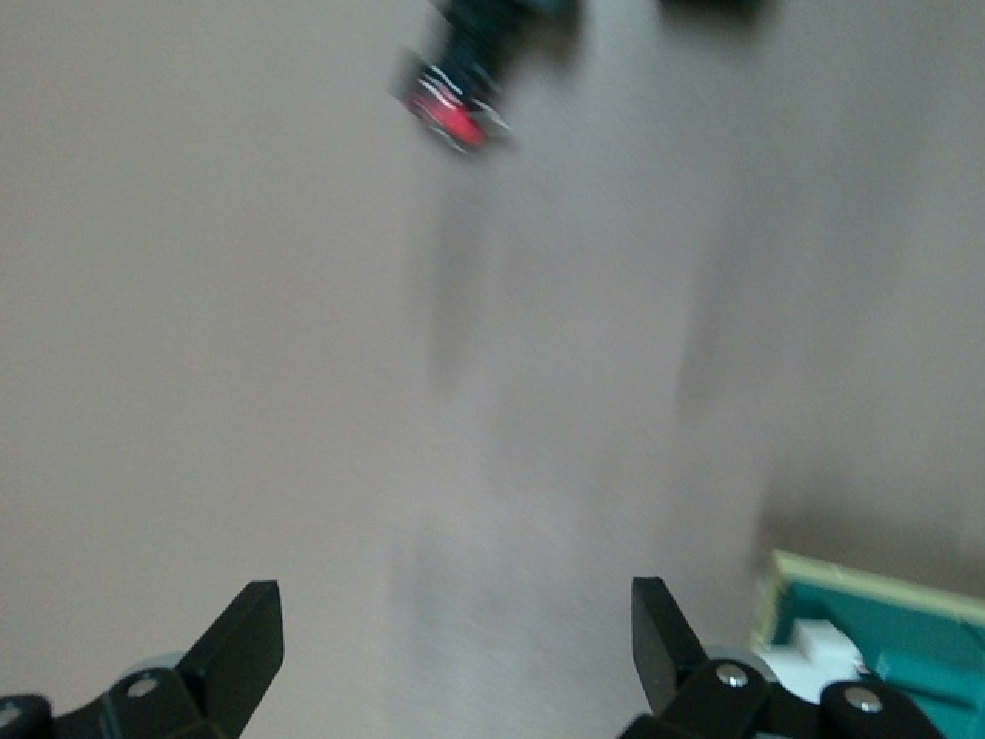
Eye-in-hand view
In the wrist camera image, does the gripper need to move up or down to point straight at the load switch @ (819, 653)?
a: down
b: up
a
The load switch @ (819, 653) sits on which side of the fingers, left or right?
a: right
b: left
a
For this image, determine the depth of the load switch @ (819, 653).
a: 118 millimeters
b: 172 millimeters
b
